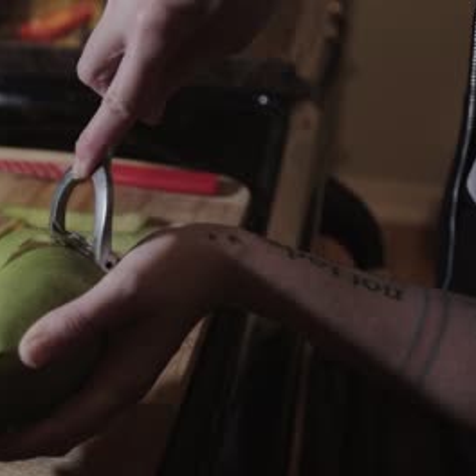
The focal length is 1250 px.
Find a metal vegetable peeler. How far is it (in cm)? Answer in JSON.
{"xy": [100, 217], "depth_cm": 85.0}
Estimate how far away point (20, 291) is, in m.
0.798
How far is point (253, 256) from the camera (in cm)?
85.3
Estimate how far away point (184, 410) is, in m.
0.887
